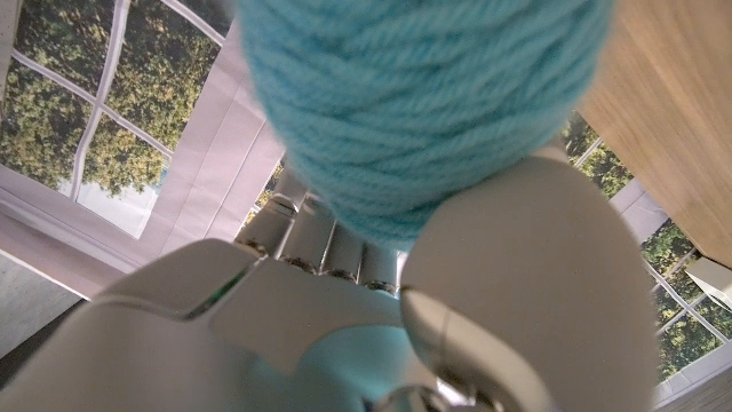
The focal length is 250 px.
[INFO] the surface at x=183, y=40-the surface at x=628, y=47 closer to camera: the surface at x=628, y=47
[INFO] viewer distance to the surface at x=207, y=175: 19 in
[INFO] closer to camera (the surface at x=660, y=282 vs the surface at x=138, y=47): the surface at x=138, y=47
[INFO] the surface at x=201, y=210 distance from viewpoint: 20 in
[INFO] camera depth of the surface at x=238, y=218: 20 in
